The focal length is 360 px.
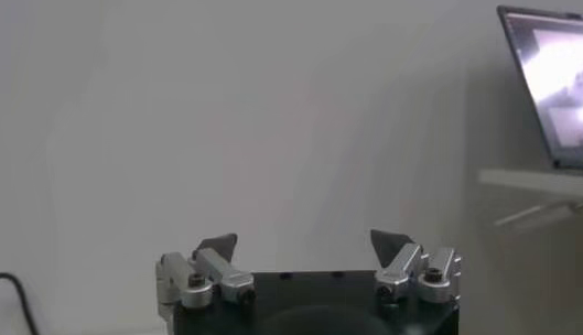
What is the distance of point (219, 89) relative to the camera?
1.736ft

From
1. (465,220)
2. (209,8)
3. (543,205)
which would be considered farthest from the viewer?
(465,220)

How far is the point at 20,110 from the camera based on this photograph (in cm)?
48.2

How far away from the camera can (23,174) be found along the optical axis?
0.490 metres

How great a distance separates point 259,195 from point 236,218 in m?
0.049

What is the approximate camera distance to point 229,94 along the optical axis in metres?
0.533

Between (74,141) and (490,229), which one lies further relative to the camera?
(490,229)

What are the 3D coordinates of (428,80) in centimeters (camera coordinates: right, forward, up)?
(22.5, 59.0, 14.2)

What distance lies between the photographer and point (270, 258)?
56.0cm

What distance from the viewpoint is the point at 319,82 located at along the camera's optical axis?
55.6cm

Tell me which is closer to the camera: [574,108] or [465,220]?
[574,108]

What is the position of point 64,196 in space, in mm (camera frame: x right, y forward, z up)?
(-313, 501, -40)

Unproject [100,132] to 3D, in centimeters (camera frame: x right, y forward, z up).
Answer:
(-26.5, 50.4, 4.8)

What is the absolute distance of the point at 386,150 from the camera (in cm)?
58.5

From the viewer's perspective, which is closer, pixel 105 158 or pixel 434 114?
pixel 105 158

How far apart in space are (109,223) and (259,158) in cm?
23.1

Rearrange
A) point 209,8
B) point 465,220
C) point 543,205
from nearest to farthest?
point 543,205, point 209,8, point 465,220

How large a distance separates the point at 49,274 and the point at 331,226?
40.6 centimetres

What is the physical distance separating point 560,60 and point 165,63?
572 millimetres

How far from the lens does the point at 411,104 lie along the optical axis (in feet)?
1.927

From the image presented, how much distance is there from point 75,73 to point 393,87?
0.467 m

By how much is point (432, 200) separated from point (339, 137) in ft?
0.636

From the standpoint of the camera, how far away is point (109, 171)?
20.09 inches
